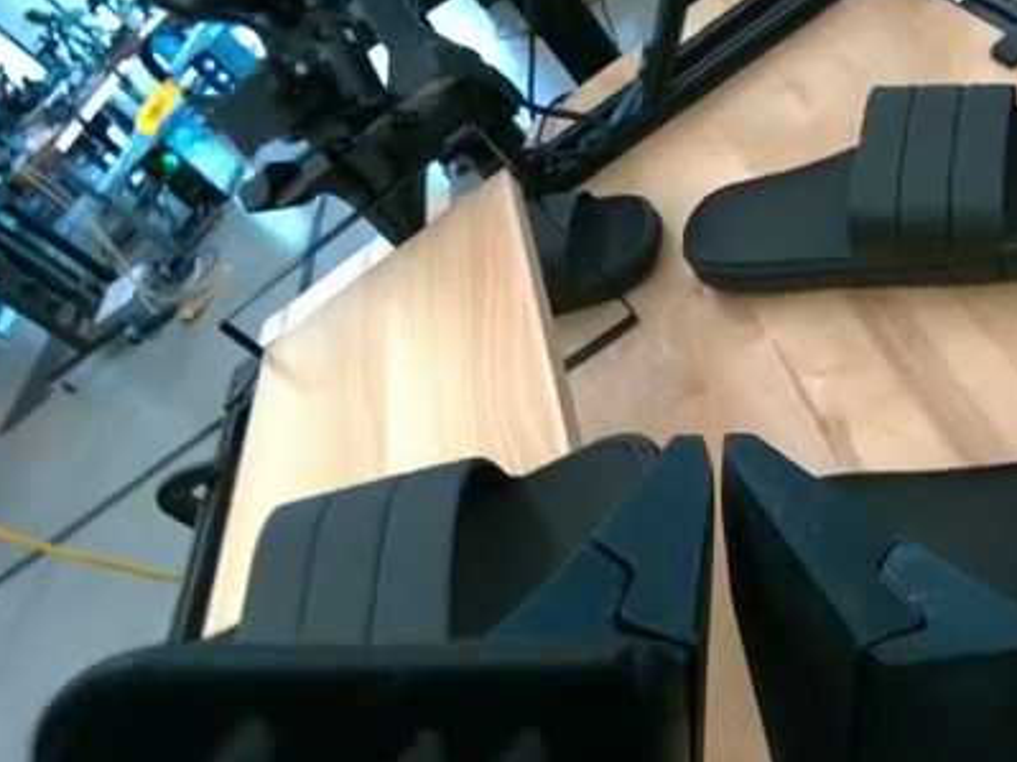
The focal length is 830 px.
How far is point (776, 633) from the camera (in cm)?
8.0
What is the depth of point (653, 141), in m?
0.706
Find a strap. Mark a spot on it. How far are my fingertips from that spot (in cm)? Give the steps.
Where the fingertips would meet: at (705, 461), depth ≈ 11.0 cm
Strap: at (931, 159), depth ≈ 41.4 cm
Ahead = object depth - fingertip depth = 41.4 - 11.0 = 30.4 cm
Right of the fingertips ≈ 14.2 cm
Down from the fingertips ≈ -9.8 cm
Total distance = √(ahead² + right² + down²) = √(30.4² + 14.2² + (-9.8)²) = 35.0 cm
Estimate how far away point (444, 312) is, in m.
0.427
